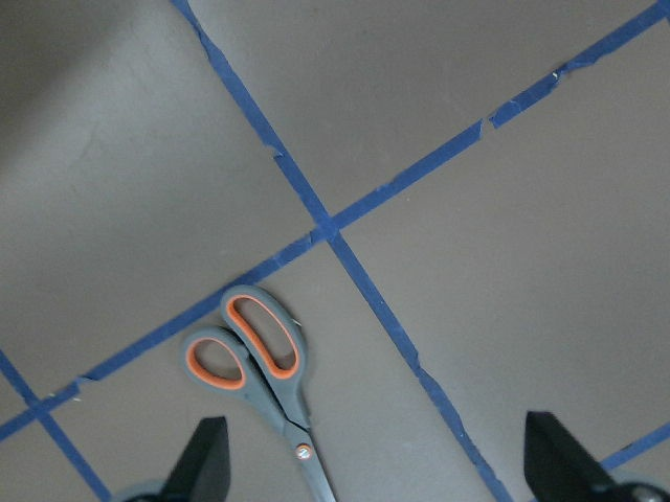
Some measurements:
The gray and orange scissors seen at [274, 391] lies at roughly thirty-two centimetres from the camera.
